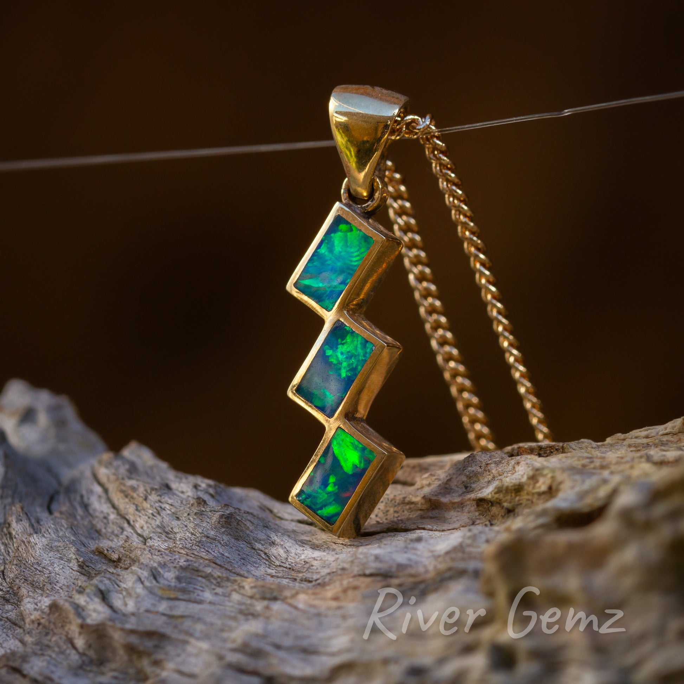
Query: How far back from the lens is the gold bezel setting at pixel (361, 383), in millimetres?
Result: 64mm
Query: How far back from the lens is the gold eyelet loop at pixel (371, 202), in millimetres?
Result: 67mm
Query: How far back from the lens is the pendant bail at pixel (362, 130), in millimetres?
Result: 65mm
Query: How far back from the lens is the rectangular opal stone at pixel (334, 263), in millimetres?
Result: 66mm
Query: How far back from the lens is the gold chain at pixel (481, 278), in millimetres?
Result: 69mm
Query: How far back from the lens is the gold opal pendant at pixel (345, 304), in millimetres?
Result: 65mm
